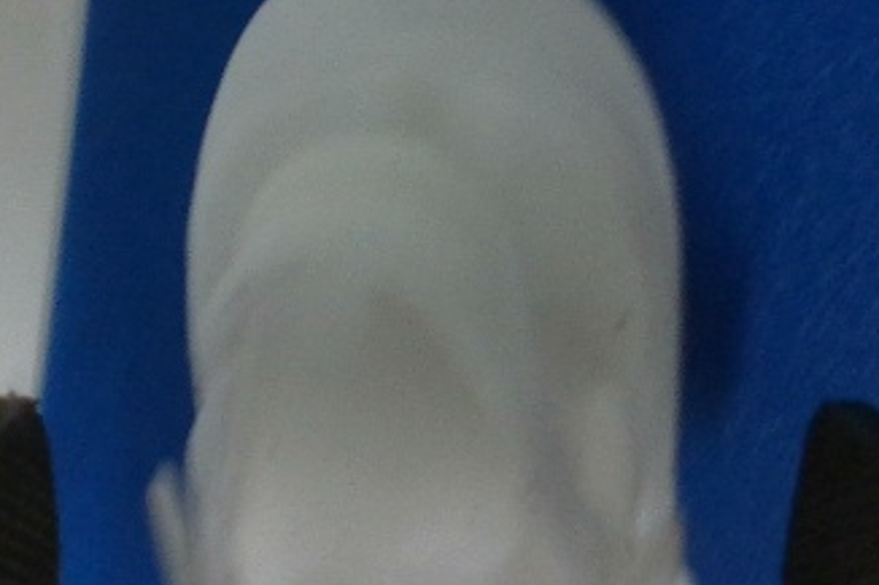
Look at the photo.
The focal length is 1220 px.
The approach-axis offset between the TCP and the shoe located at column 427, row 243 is 0.8 cm.
